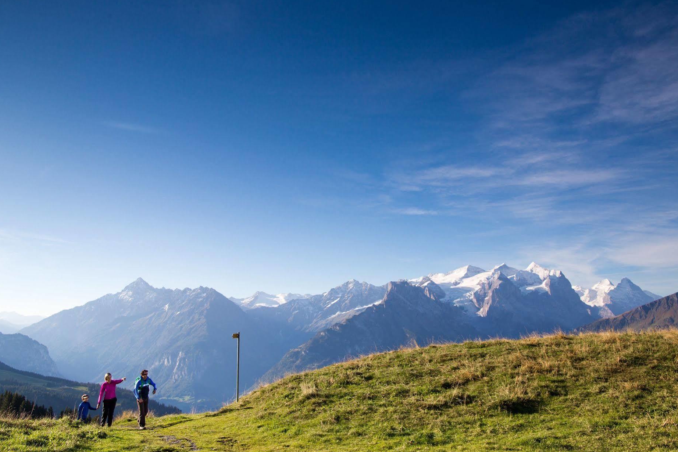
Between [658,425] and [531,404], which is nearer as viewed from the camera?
[658,425]

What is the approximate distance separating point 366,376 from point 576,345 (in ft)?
42.9

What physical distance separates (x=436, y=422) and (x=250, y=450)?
27.2 feet

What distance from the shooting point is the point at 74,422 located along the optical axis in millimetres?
18411

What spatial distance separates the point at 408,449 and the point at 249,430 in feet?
32.5

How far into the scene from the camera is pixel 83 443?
581 inches

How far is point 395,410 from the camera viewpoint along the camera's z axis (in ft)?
61.9

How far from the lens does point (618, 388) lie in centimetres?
1686

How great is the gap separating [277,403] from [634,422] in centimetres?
1877

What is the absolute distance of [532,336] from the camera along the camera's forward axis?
28326 millimetres

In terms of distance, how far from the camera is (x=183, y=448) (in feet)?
53.1

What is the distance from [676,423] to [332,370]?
20355 mm

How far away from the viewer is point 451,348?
28308 millimetres

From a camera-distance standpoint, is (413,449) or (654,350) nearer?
(413,449)

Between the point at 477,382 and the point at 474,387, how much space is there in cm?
68

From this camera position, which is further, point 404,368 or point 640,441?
point 404,368

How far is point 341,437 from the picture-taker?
1706 centimetres

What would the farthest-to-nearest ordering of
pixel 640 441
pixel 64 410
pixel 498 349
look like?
pixel 64 410 → pixel 498 349 → pixel 640 441

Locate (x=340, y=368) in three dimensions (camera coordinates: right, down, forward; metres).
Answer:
(0.11, 10.93, 28.62)

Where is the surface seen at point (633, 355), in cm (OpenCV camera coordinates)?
(1573, 697, 1999)

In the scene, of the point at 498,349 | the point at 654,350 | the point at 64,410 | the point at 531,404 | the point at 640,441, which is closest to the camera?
the point at 640,441

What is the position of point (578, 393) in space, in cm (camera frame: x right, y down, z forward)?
(1107, 777, 1728)

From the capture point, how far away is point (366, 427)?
57.8 ft
